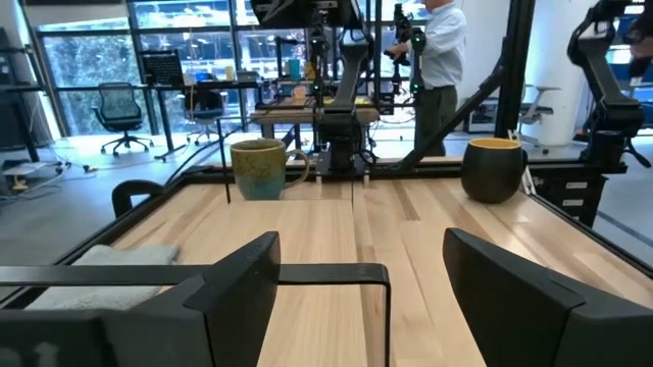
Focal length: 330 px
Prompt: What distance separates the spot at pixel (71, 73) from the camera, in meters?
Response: 4.390 meters

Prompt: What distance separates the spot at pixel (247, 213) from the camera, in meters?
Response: 0.489 meters

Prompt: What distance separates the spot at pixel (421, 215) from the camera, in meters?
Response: 0.589 meters

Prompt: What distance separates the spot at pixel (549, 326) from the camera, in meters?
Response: 0.061 meters

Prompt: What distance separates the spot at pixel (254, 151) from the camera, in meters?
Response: 0.591 meters

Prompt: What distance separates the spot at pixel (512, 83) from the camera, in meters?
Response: 0.721 meters

